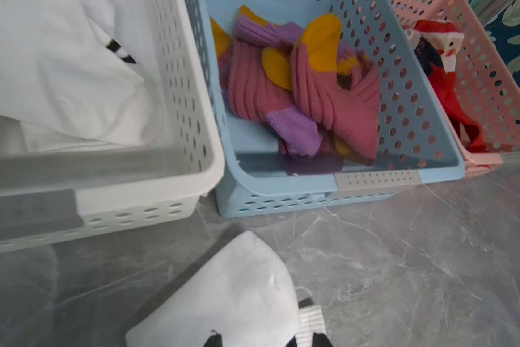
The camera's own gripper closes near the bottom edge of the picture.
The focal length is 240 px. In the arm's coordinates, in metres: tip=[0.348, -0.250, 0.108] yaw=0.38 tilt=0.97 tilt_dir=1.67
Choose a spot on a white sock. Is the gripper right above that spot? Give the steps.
White sock: at (228, 298)
Spot straight below the gripper: (223, 339)
Error right in the picture ~ -0.001 m
Error up in the picture ~ 0.025 m
Picture right, in the arm's axes = (cos(yaw), sin(yaw)) = (cos(0.38), sin(0.38)) = (0.929, 0.371)
Picture up, in the arm's axes = (-sin(yaw), cos(yaw)) = (-0.371, 0.929)
Move = error right * picture right + error up * picture up = -0.001 * (0.929, 0.371) + 0.025 * (-0.371, 0.929) = (-0.010, 0.023) m
Goal = tip + move = (0.348, -0.250) + (-0.010, 0.023) = (0.338, -0.227) m
Length of the move = sqrt((-0.010)**2 + 0.023**2) = 0.025 m
Lined up (within 0.02 m)? 0.025 >= 0.02, so no
